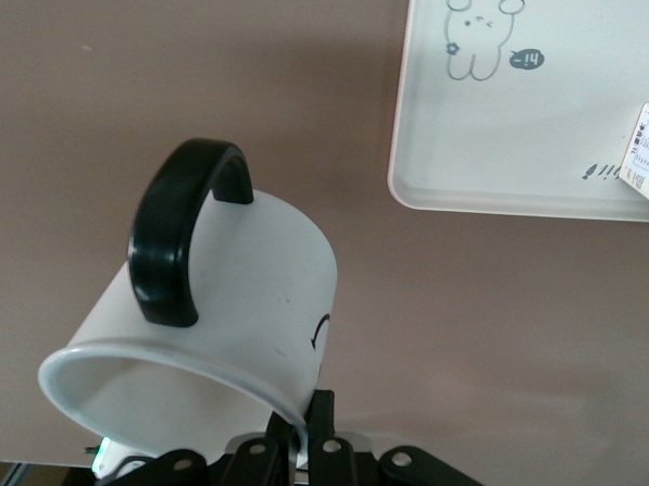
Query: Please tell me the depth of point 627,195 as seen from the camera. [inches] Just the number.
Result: 15.9
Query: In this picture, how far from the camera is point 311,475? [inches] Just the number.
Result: 4.0
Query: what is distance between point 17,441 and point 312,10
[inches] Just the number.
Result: 32.5
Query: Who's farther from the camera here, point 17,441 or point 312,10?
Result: point 17,441
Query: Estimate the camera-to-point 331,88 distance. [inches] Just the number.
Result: 14.3
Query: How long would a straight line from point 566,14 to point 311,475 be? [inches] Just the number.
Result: 14.7
